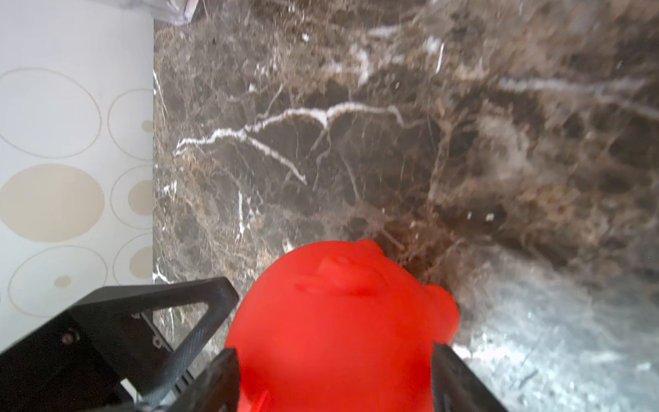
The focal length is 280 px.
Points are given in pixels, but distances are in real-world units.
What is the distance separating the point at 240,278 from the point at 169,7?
26.6 centimetres

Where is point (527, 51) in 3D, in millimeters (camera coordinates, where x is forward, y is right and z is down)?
(119, 87, -63)

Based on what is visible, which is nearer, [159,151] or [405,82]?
[405,82]

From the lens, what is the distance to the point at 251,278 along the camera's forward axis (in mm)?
269

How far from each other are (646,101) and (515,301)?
89 mm

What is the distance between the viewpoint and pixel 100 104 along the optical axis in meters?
0.40

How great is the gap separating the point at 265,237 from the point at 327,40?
15.6 cm

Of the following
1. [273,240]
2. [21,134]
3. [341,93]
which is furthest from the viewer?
[21,134]

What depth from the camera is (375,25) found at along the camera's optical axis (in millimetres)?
164

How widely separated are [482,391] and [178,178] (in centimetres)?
37.3

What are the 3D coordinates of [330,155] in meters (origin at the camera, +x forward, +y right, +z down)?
(0.194, 0.001, -0.033)

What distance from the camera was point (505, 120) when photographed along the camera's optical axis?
0.13 m

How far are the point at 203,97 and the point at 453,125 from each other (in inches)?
10.46

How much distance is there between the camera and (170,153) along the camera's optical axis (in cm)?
36.6

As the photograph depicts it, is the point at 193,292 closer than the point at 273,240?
Yes

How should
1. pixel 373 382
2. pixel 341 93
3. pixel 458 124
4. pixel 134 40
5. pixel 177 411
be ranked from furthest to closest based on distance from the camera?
pixel 134 40
pixel 341 93
pixel 458 124
pixel 373 382
pixel 177 411

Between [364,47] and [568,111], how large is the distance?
0.11 m

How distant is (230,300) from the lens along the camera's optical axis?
148 millimetres

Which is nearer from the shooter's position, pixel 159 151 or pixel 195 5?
pixel 195 5

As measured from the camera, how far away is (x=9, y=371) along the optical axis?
112mm

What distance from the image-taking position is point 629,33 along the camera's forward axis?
0.324 ft

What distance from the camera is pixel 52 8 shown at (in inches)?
13.64

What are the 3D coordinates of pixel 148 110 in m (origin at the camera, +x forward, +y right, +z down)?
(0.447, -0.290, -0.142)
